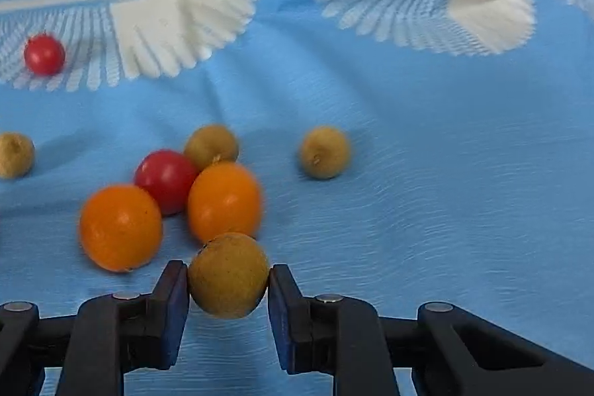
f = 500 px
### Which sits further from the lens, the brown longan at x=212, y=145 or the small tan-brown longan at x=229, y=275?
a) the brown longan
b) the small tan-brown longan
a) the brown longan

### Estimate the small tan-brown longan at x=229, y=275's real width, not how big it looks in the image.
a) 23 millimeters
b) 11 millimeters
a) 23 millimeters

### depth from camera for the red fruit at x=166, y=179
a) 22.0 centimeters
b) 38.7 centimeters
a) 22.0 centimeters

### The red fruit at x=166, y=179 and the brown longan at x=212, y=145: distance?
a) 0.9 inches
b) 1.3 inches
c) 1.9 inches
b) 1.3 inches

